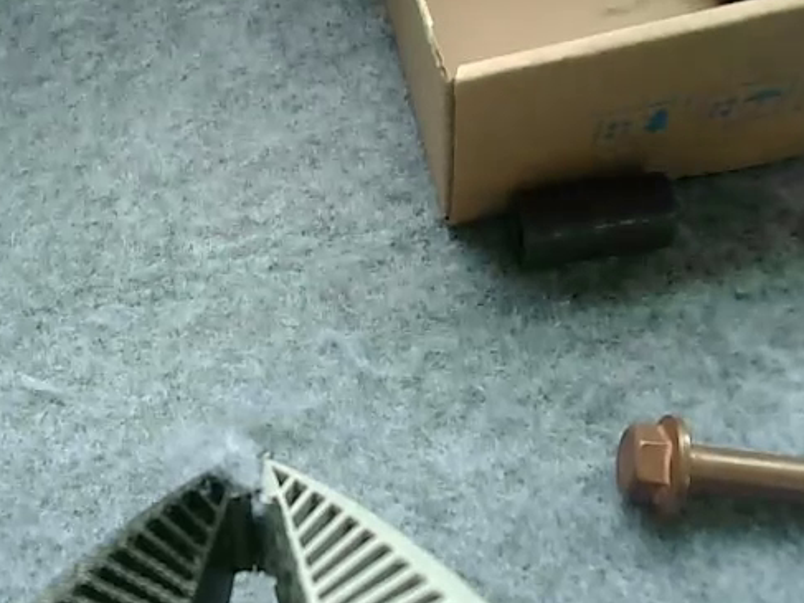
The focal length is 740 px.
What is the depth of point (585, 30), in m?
0.210
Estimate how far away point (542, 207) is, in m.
0.176
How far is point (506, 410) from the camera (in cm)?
17.1
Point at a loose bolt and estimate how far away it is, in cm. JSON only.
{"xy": [712, 466], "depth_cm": 14.8}
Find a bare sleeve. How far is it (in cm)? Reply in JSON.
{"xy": [591, 217], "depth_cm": 17.2}
